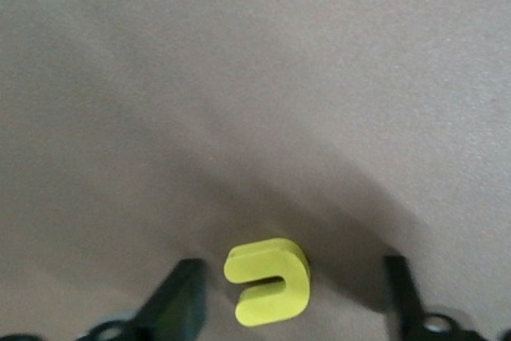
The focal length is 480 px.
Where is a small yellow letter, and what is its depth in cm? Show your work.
Location: (295, 280)
Edges: (261, 242), (277, 321)
Size in the image = sqrt((277 - 261)^2 + (321 - 242)^2) = 81 px
Real size: about 2.5 cm
Depth = focal length * real size / size in the image = 480 * 2.5 / 81 = 14.8 cm
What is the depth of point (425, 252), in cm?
15.2
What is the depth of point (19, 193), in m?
0.14
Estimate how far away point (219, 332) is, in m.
0.15
